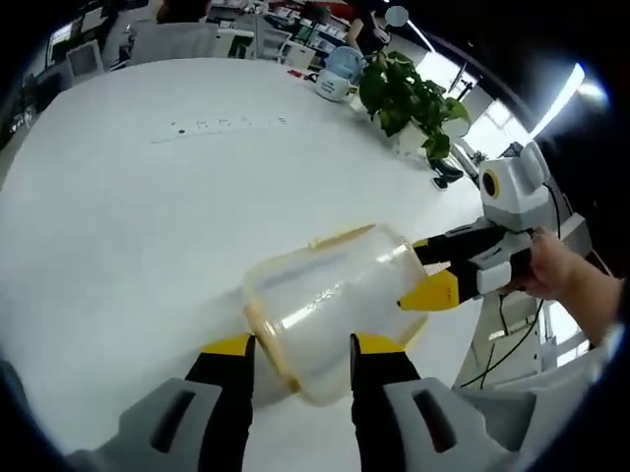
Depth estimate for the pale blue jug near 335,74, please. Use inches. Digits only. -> 20.9
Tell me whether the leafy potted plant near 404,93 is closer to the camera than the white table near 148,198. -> No
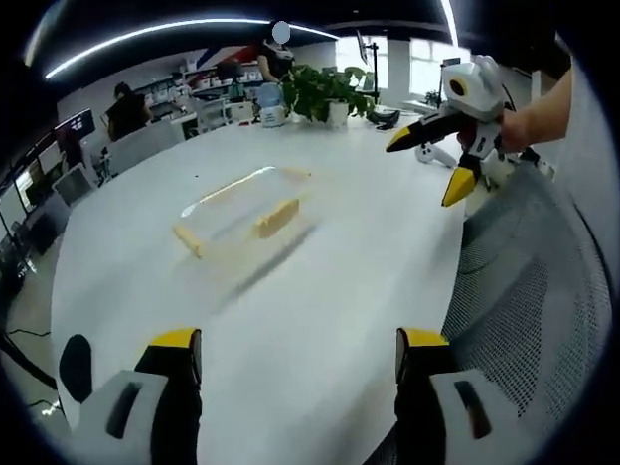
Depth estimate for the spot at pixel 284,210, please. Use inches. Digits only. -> 9.0
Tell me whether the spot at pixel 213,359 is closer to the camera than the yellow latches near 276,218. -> Yes
